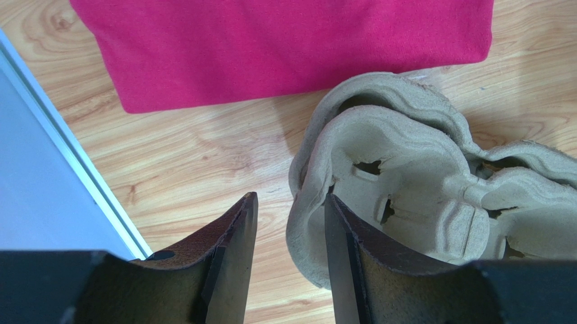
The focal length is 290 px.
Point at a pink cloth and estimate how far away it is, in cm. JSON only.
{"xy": [197, 53], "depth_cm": 18.1}
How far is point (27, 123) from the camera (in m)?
0.25
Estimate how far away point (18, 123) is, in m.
0.24
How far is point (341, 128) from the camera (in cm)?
15.5
